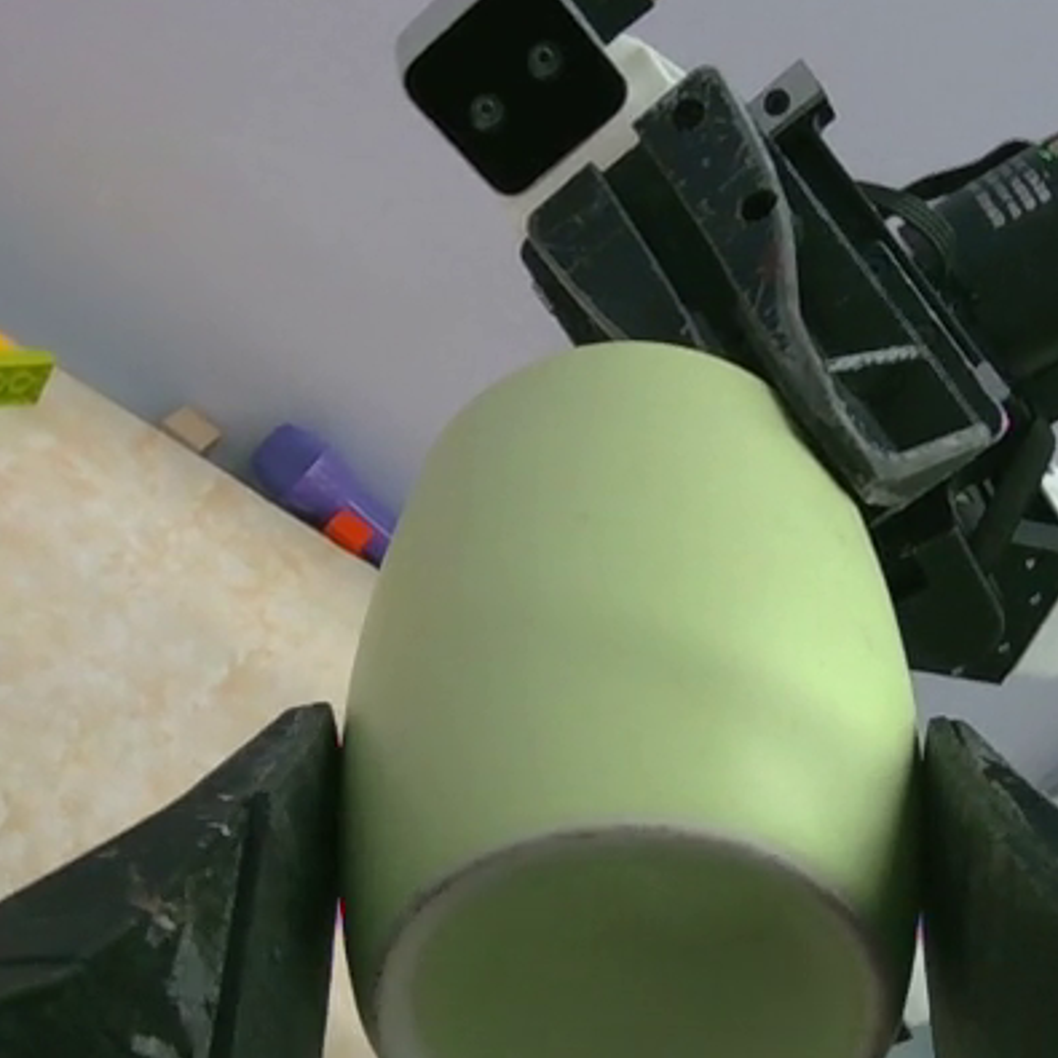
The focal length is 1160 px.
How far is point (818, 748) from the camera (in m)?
0.119
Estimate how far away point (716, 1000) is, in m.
0.119
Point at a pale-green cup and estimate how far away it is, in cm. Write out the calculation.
Location: (633, 692)
Opposite edges: (346, 760), (914, 760)
Size in the image = 914 - 346 = 568 px
Actual size ≈ 6.3 cm
Depth = focal length · actual size / size in the image = 1160 · 6.3 / 568 = 12.9 cm
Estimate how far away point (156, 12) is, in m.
0.633
